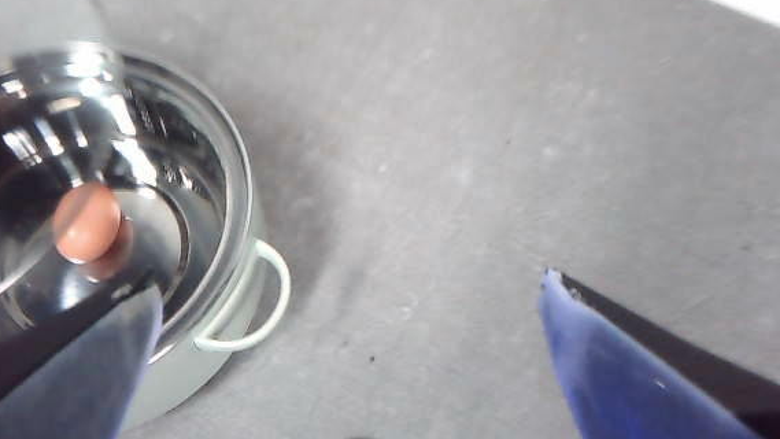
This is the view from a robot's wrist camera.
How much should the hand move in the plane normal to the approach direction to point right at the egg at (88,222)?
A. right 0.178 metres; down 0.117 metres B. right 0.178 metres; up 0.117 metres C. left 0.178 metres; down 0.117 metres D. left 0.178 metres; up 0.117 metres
C
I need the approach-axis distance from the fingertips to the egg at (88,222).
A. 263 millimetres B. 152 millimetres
A
